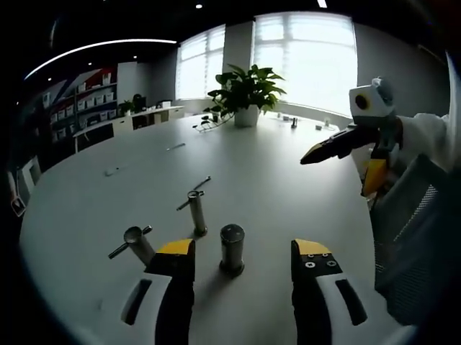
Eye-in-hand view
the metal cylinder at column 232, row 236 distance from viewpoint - 11.4 cm
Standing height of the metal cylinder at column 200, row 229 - 6.5 cm
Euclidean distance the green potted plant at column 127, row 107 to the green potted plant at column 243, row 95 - 297.4 cm
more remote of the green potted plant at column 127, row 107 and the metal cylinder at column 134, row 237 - the green potted plant
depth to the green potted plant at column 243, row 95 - 68.9 cm
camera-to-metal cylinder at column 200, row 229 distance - 18.2 cm
